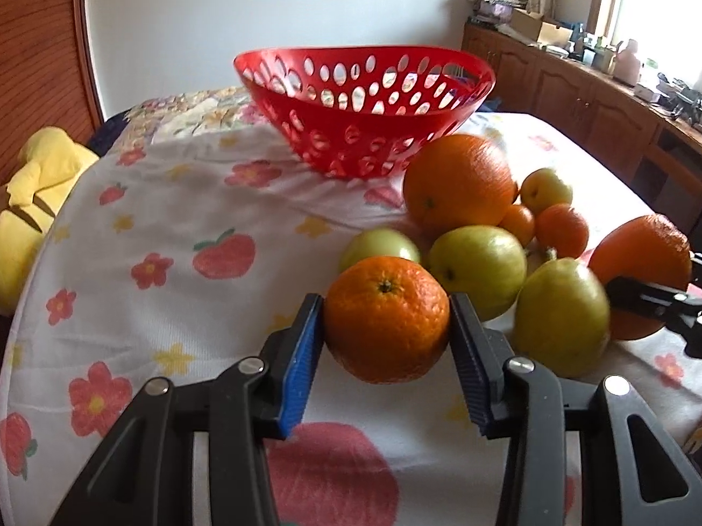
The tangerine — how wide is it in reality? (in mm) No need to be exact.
41

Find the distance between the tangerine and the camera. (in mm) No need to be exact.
95

